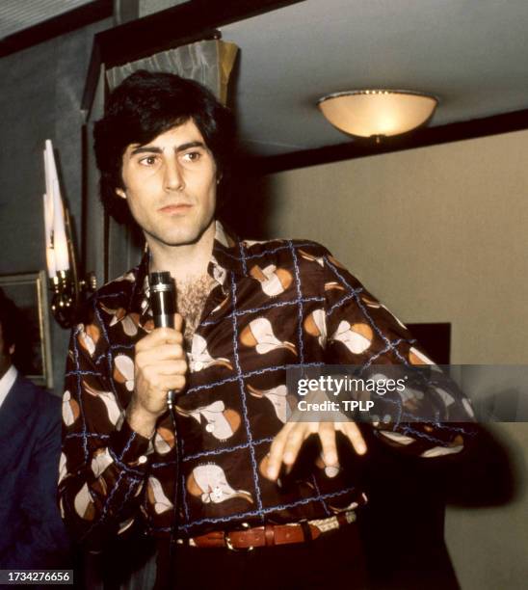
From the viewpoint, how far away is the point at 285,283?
1.34 metres

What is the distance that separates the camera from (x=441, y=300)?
3.11 metres

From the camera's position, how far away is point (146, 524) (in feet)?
4.28

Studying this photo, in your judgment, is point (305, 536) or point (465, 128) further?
point (465, 128)

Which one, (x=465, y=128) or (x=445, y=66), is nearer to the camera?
(x=445, y=66)

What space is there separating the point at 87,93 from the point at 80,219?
1.55 feet

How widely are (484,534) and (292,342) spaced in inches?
80.2

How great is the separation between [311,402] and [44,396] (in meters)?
1.25

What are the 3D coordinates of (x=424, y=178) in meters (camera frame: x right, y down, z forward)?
(0.71, -0.51, 3.22)

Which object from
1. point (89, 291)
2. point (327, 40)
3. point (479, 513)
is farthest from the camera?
point (479, 513)

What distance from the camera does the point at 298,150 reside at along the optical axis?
3.76 m

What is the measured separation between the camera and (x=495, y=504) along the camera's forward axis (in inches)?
116

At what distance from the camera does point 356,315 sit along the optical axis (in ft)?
4.13

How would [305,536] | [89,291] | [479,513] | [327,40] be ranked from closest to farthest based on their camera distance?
[305,536]
[327,40]
[89,291]
[479,513]

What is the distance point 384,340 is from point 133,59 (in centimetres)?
117

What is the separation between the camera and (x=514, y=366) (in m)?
3.02

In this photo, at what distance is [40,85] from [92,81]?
78cm

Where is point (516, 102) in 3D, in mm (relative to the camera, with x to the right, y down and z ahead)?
(983, -747, 2842)

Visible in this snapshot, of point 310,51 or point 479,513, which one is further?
point 479,513

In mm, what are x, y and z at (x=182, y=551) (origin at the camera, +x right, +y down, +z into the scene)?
(-140, 441, 1254)

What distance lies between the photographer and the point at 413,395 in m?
1.14

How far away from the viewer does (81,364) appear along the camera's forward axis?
1354 mm

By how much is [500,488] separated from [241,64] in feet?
6.37
